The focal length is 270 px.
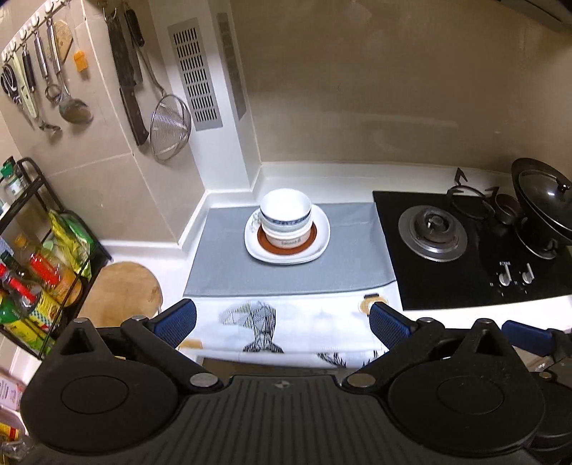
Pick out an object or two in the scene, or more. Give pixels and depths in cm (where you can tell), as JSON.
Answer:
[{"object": "lidded wok", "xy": [543, 211]}, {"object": "grey mat", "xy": [222, 272], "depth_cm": 64.8}, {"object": "strainer", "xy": [170, 125], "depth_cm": 53.2}, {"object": "black stove", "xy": [465, 250], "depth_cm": 60.0}, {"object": "round wooden board", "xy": [122, 293], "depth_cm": 62.2}]

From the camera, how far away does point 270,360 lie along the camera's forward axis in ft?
1.591

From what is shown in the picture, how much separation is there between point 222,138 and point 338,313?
52.7 cm

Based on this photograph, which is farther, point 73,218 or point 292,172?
point 292,172

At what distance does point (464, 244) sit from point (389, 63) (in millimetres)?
534

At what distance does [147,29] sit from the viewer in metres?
0.420

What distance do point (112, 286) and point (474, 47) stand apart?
124.6 cm

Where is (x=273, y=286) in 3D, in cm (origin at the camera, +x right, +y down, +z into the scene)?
(-2.3, 10.6, 60.4)

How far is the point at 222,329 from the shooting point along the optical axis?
1.745ft

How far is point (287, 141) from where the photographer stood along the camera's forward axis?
81.8 centimetres

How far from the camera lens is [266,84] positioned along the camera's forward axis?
68.5 cm

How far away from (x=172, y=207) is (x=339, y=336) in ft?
1.618

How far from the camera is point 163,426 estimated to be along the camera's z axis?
0.042 m

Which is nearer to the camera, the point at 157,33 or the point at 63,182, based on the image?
the point at 157,33

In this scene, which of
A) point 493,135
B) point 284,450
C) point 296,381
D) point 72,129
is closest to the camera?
point 284,450

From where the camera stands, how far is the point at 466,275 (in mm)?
550

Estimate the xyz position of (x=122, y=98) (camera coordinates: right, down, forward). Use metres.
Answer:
(-0.311, -0.271, 0.400)

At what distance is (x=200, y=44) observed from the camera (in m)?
0.490
